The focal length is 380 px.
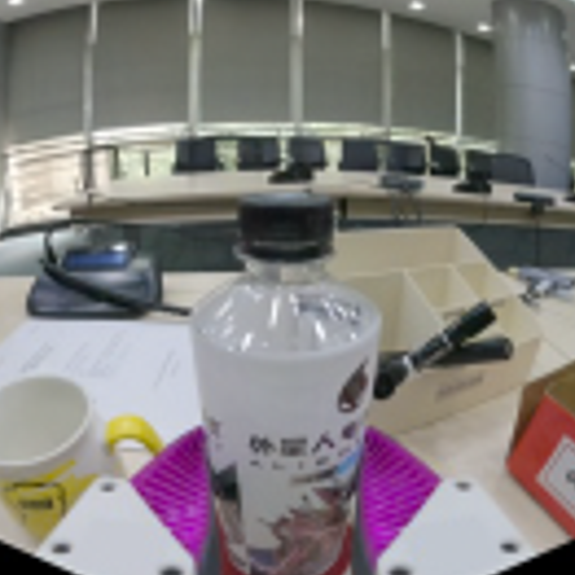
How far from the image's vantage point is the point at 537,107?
3.025 metres

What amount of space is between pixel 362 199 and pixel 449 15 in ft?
15.115

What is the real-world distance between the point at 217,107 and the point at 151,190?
3263mm

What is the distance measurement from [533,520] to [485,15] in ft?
18.904

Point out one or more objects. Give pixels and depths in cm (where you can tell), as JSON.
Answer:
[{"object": "table", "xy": [445, 458], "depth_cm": 25.3}, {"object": "water bottle", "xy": [283, 406]}]

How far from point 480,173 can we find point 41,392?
18.197 feet

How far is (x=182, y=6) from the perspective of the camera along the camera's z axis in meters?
3.861

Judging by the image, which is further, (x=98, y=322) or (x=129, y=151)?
(x=129, y=151)

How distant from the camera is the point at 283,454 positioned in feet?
0.320

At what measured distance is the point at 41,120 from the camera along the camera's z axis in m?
3.968

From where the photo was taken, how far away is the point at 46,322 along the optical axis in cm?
43.6

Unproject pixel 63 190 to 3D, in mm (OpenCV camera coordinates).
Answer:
(-2996, -1275, 4382)

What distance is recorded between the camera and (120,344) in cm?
39.8

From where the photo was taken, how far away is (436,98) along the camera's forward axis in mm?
4986

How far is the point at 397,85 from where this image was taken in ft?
15.842

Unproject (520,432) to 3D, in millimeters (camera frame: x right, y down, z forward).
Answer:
(175, 111, 235)

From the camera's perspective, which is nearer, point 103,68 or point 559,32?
point 559,32

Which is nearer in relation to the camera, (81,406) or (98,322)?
(81,406)
